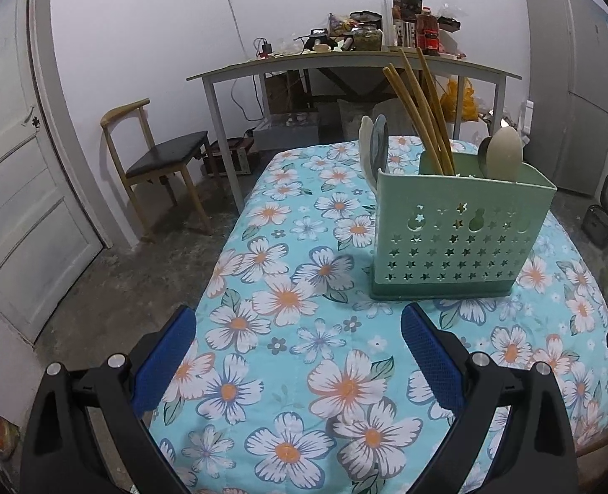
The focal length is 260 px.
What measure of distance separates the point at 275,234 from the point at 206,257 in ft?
2.751

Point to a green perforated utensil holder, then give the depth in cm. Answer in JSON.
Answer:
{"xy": [457, 230], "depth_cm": 19.5}

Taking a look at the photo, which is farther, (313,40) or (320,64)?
(313,40)

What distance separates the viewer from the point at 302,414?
0.604ft

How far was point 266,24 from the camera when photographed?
5.034 ft

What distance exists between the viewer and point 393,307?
251 millimetres

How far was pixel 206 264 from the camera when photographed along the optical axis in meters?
1.059

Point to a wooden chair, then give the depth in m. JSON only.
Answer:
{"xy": [151, 163], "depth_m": 0.957}

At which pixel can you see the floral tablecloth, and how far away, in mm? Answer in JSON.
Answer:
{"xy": [297, 347], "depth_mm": 234}

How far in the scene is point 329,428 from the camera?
17.2 cm

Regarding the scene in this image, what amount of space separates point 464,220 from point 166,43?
177.8 centimetres

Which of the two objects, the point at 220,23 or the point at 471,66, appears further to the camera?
the point at 220,23

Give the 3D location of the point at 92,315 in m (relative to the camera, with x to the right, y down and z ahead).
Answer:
(-0.989, 0.335, 0.873)

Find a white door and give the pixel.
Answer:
[12, 179]

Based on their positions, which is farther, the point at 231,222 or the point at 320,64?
the point at 231,222

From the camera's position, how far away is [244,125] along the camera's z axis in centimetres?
201.6

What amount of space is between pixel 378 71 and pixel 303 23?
30.98 inches

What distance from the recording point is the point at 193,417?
17.9 centimetres

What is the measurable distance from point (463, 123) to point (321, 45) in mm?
1181

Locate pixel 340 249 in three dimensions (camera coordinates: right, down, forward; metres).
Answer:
(0.046, 0.004, 0.323)

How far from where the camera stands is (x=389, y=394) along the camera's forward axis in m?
0.186
